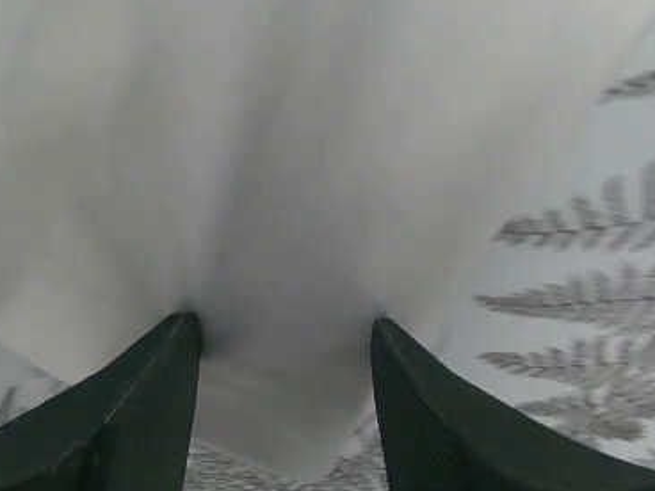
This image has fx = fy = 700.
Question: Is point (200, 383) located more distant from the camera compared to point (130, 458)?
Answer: yep

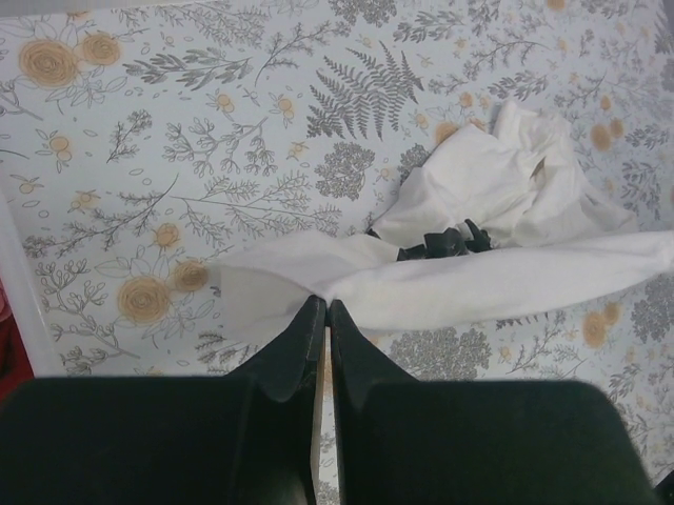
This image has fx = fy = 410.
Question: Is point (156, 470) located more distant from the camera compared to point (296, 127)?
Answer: nope

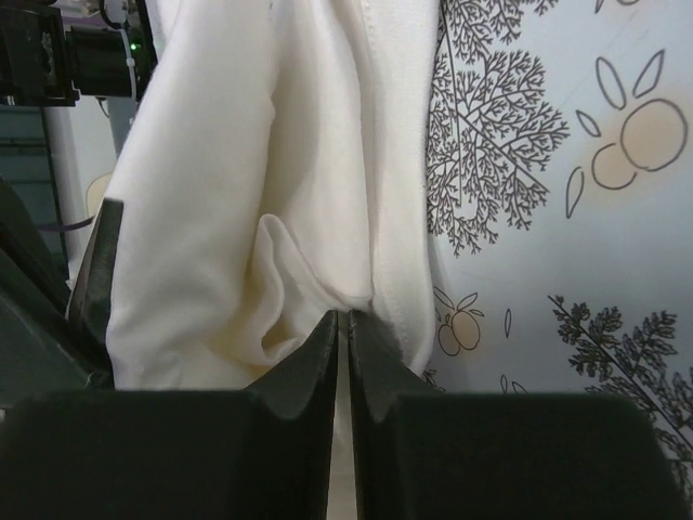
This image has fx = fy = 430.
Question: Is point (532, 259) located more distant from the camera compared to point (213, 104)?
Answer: nope

